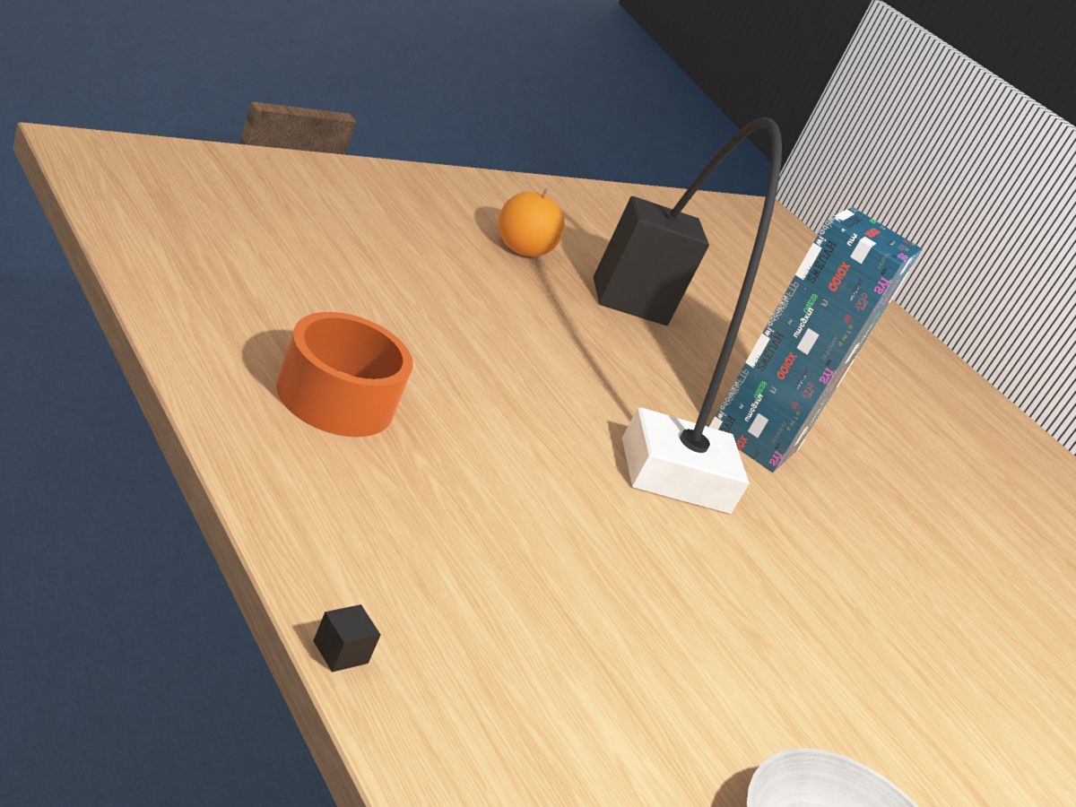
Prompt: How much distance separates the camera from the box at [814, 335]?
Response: 42 in.

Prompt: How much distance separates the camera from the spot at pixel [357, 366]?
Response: 39 in.

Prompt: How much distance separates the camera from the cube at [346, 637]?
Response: 28 in.

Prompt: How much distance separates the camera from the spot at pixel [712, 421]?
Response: 44 in.

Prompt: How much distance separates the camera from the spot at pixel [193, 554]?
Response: 78 in.

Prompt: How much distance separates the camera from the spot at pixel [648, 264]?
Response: 48 in.

